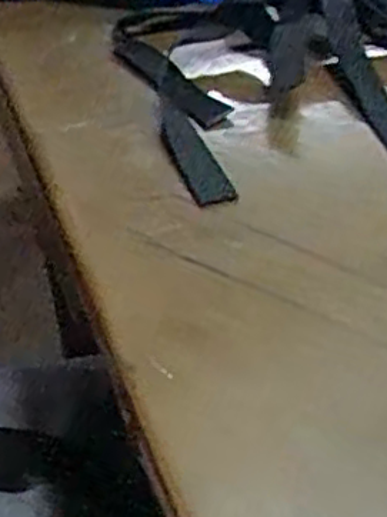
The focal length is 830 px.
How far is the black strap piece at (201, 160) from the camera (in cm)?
36.1
